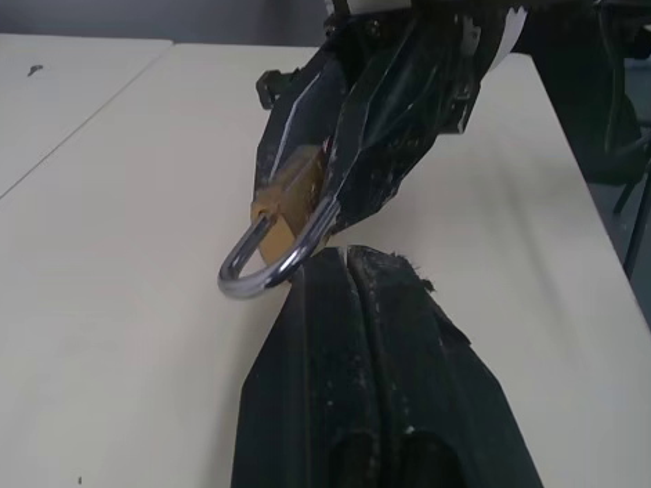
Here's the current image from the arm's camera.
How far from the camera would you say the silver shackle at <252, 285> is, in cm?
10.7 centimeters.
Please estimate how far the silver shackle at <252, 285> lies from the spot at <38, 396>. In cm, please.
18.0 centimeters.
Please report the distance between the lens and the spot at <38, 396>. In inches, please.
9.3 inches.
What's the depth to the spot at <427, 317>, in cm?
7.3 centimeters.
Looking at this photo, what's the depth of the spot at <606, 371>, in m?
0.251 meters.
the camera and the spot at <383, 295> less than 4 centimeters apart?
No.
